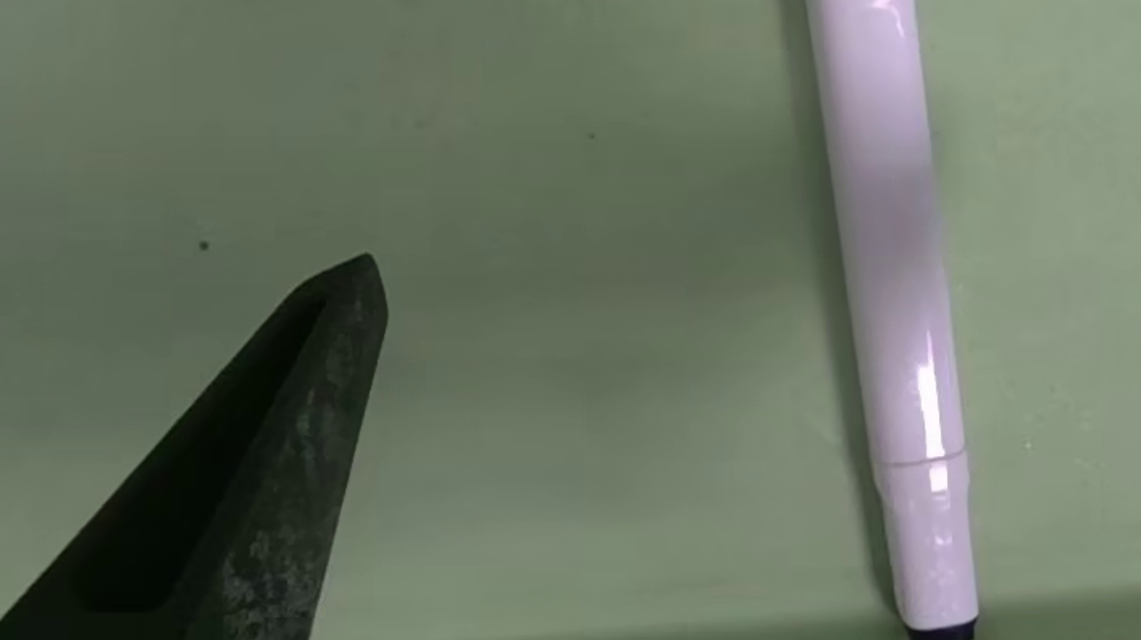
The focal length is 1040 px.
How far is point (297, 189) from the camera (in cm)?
17.6
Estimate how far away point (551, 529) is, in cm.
19.0
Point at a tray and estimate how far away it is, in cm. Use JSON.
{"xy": [139, 65], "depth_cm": 17.1}
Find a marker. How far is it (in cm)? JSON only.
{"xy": [883, 226], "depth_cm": 16.6}
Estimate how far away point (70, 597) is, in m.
0.07
